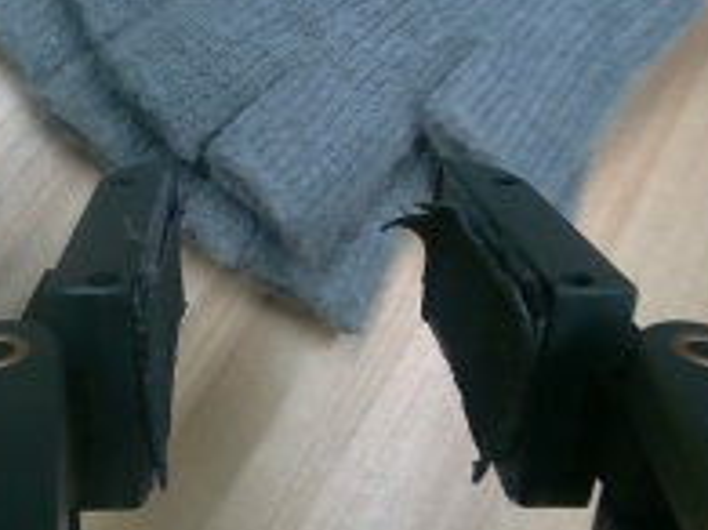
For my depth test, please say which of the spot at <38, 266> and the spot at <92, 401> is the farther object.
The spot at <38, 266>.
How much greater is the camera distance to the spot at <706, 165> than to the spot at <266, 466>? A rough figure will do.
Roughly 5 cm.
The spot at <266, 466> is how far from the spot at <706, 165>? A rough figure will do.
Roughly 12 cm.
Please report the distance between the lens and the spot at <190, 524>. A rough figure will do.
Roughly 13 cm.
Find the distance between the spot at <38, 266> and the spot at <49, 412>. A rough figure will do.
Roughly 7 cm.
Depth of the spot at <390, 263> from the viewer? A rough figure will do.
Roughly 15 cm.
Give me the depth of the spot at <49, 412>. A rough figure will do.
Roughly 6 cm.
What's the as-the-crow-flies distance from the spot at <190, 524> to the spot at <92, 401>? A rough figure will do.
Roughly 6 cm.
